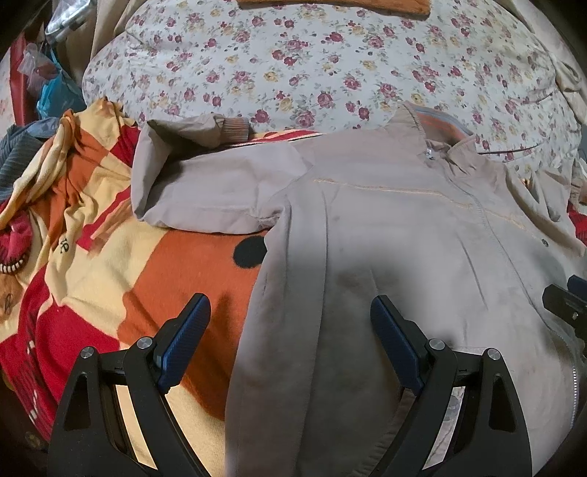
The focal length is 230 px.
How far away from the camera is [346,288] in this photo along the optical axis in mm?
123

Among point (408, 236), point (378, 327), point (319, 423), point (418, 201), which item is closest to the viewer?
point (319, 423)

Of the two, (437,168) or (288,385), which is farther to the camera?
(437,168)

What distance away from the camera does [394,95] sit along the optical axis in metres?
0.30

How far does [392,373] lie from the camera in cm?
9.0

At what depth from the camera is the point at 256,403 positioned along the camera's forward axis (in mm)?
83

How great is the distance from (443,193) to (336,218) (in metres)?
0.14

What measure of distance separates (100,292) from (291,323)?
15.3 centimetres

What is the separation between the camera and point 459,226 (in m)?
0.15

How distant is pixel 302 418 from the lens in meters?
0.07

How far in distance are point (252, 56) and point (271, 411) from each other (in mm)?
489

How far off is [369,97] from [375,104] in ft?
0.05

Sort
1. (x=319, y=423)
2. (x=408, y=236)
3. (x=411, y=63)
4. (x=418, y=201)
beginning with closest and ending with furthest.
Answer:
(x=319, y=423)
(x=408, y=236)
(x=418, y=201)
(x=411, y=63)

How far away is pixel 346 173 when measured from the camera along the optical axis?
8.58 inches

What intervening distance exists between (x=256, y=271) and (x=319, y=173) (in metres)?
0.12

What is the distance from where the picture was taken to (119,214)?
237 mm

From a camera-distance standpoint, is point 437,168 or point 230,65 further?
point 230,65

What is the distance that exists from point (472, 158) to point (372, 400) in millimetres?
377

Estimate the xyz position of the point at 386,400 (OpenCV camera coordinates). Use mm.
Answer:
(46, 76, 81)

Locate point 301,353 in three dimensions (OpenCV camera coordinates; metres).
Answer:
(0.005, 0.052, 0.095)

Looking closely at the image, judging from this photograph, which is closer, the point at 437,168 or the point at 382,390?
the point at 382,390

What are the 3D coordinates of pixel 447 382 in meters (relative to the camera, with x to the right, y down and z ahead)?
(0.050, 0.045, 0.048)

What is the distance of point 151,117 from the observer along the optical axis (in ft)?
1.19
